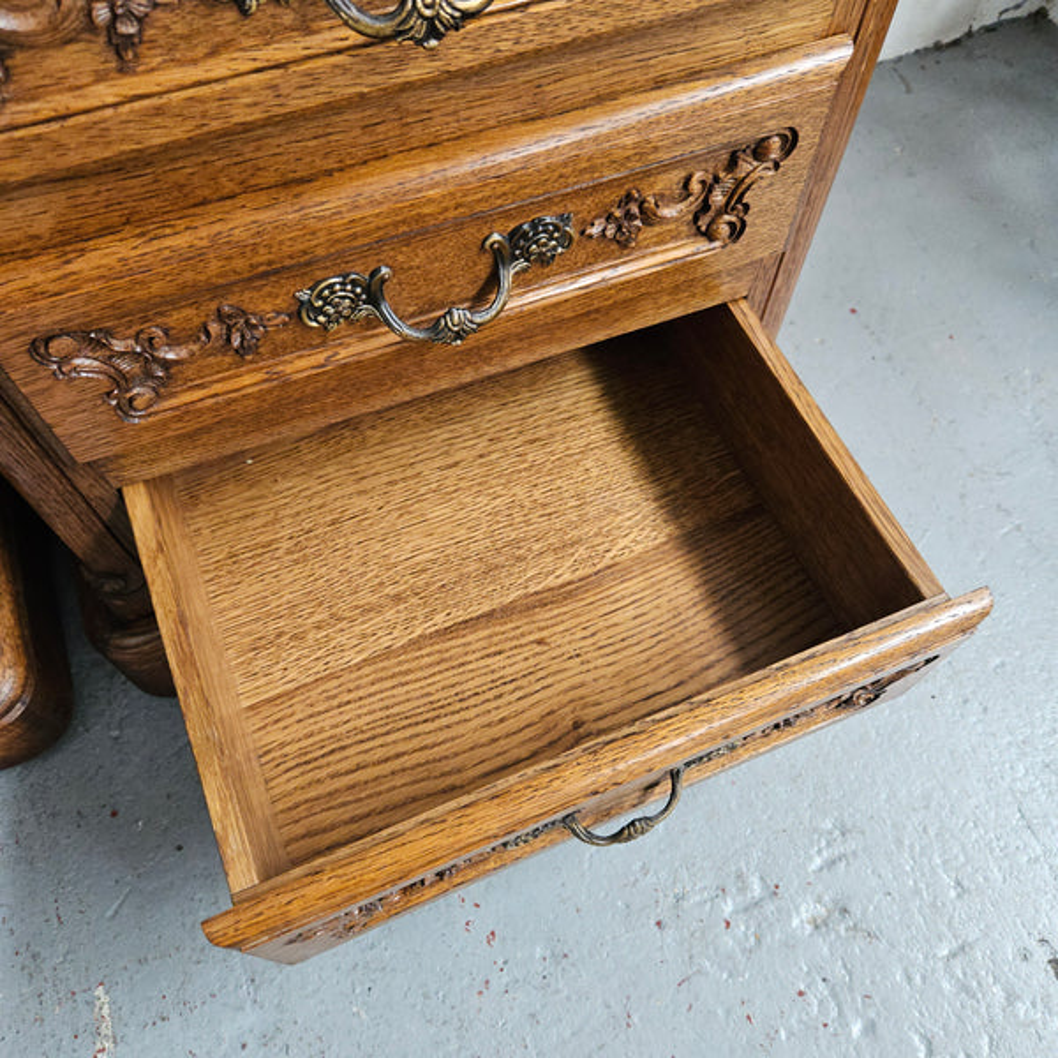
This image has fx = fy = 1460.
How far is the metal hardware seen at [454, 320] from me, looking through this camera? From the lens, the metal hardware seen at [454, 320] is about 0.664m away.
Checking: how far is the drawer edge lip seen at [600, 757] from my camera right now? The drawer edge lip seen at [600, 757] appears at a camera distance of 0.632m.
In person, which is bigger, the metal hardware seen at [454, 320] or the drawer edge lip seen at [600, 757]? Between the metal hardware seen at [454, 320] and the drawer edge lip seen at [600, 757], the physically larger object is the drawer edge lip.
